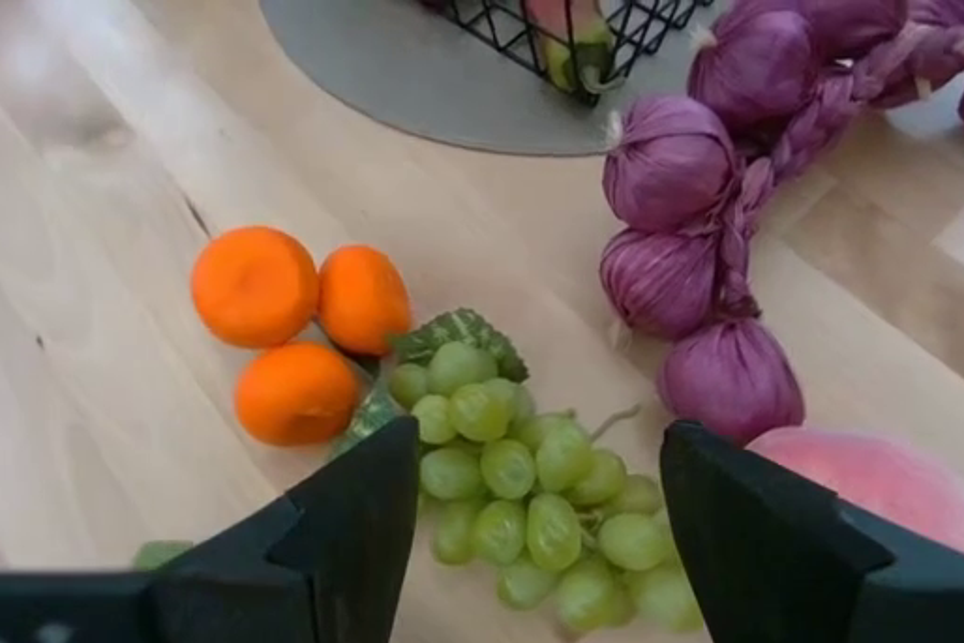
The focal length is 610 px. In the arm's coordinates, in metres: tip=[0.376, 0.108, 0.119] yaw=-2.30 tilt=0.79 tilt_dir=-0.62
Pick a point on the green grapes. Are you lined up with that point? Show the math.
Green grapes: at (539, 505)
Going straight down, the gripper lands at: (560, 513)
Error right in the picture ~ -0.007 m
Error up in the picture ~ 0.003 m
Picture right, in the arm's axes = (cos(yaw), sin(yaw)) = (cos(-2.30), sin(-2.30)) = (-0.666, -0.746)
Picture up, in the arm's axes = (-sin(yaw), cos(yaw)) = (0.746, -0.666)
Move = error right * picture right + error up * picture up = -0.007 * (-0.666, -0.746) + 0.003 * (0.746, -0.666) = (0.007, 0.003) m
Target = tip + move = (0.376, 0.108) + (0.007, 0.003) = (0.383, 0.111) m
Distance to move = sqrt(0.007**2 + 0.003**2) = 0.008 m
Lined up (within 0.02 m)? 0.008 < 0.02, so yes
